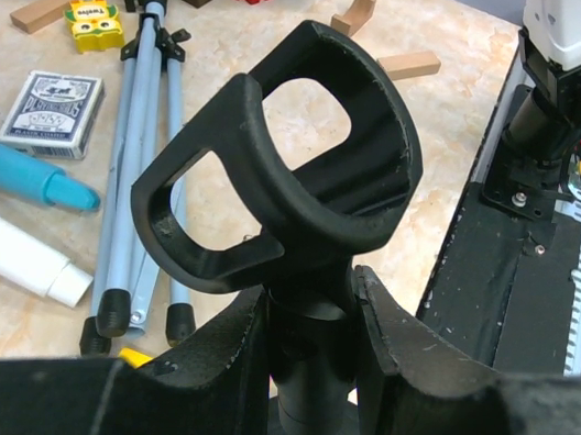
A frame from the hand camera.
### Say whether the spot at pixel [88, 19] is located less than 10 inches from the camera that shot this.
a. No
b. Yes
a

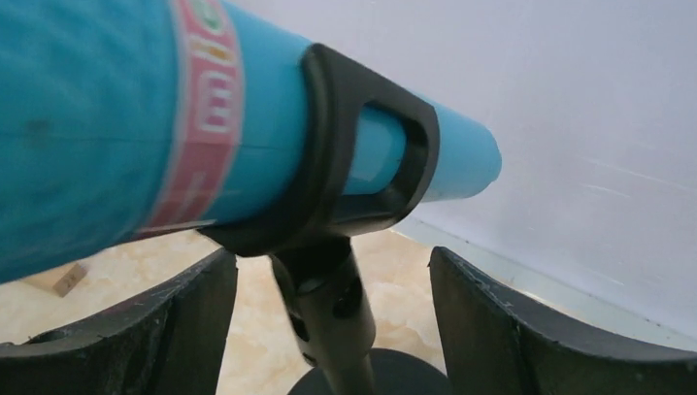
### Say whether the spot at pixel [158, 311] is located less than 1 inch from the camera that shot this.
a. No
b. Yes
a

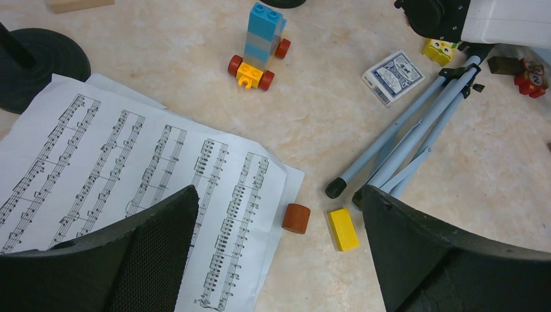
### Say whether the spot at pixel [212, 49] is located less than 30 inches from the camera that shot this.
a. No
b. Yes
b

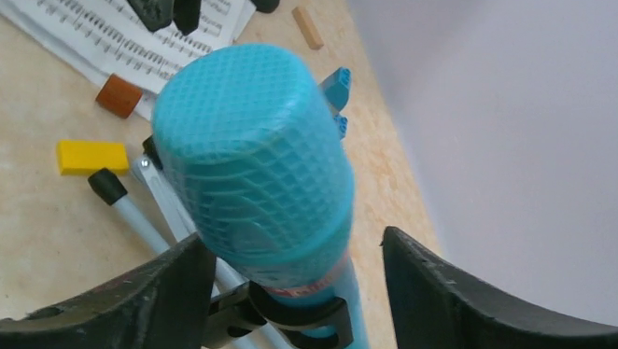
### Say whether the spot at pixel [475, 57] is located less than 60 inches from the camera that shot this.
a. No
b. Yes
b

